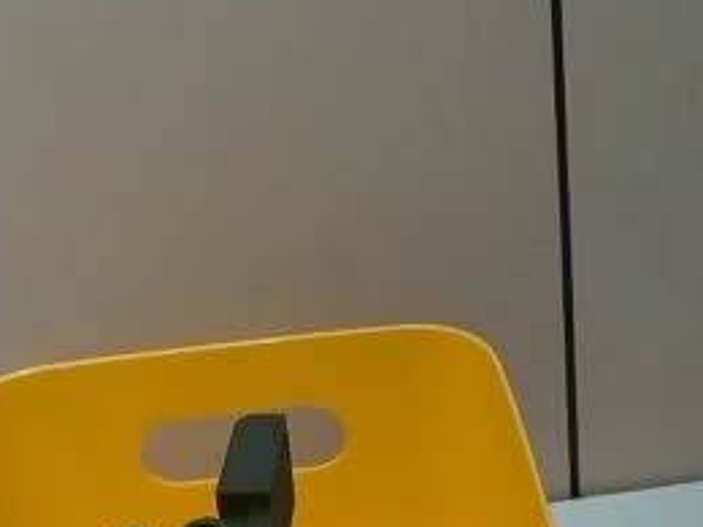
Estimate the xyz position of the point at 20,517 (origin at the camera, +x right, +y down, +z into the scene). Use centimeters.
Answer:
(-12.6, 9.7, 42.2)

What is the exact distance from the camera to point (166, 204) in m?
0.419

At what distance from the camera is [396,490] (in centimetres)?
43.3

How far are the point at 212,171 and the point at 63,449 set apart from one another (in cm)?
12.2

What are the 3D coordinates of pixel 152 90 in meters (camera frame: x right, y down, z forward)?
(-0.073, -0.064, 0.399)

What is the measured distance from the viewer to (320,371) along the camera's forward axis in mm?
413

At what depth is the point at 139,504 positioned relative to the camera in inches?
17.09

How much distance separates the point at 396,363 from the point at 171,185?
0.110 m

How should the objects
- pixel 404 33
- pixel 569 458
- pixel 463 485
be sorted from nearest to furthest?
pixel 404 33 → pixel 463 485 → pixel 569 458

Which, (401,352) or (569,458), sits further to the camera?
(569,458)

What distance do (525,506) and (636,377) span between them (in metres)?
0.151

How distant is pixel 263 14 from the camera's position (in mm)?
387

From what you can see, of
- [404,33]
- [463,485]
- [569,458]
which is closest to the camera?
[404,33]

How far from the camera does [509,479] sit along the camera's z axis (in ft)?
1.174

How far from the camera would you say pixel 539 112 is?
40.6 centimetres

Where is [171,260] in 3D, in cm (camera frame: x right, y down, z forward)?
(-7.1, -0.1, 43.0)

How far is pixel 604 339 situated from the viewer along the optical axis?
452 millimetres

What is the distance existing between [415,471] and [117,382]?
0.121 meters

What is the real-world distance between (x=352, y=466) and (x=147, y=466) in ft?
0.266

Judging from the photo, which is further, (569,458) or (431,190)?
(569,458)

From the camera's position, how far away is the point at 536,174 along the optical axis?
418mm

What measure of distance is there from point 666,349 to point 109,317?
23.6 centimetres
